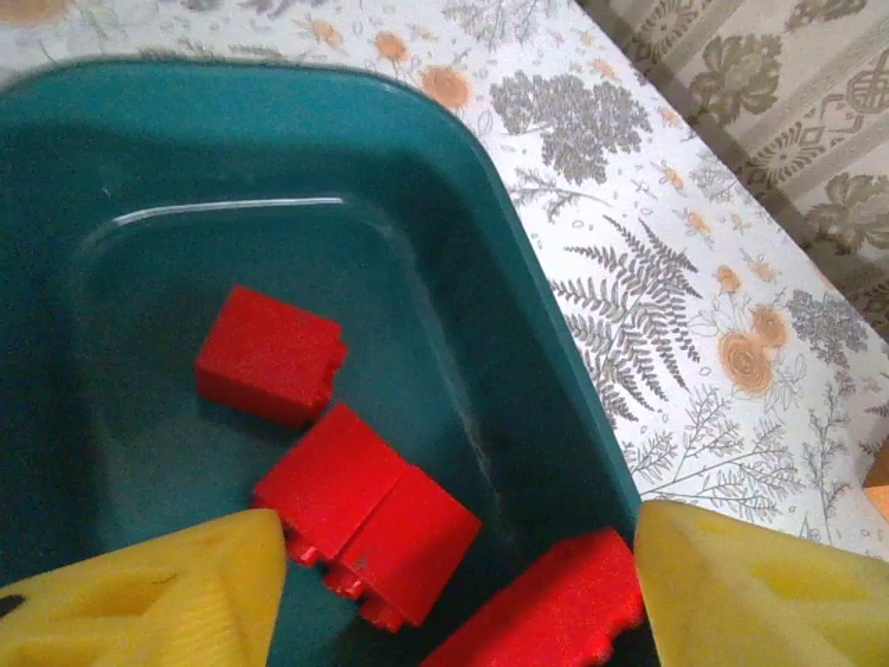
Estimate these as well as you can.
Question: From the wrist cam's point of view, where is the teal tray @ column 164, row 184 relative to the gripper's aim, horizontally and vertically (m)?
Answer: left 0.110, up 0.034

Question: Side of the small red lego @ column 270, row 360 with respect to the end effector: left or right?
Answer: left

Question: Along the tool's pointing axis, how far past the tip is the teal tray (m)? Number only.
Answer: 0.138

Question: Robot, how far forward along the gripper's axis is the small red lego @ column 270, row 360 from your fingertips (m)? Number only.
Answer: 0.086

